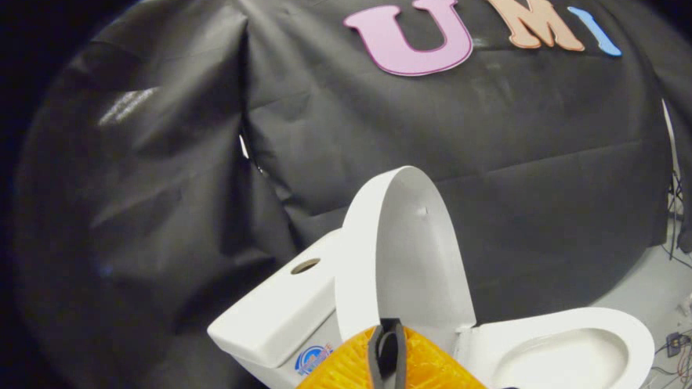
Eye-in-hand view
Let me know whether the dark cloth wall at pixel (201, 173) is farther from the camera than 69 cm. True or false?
False
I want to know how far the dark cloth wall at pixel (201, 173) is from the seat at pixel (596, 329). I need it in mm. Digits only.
776
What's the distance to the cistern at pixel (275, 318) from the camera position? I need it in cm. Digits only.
19.8
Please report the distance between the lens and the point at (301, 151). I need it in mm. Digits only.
637
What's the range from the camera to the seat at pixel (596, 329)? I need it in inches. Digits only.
8.5
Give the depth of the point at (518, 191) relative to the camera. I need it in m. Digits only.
0.538
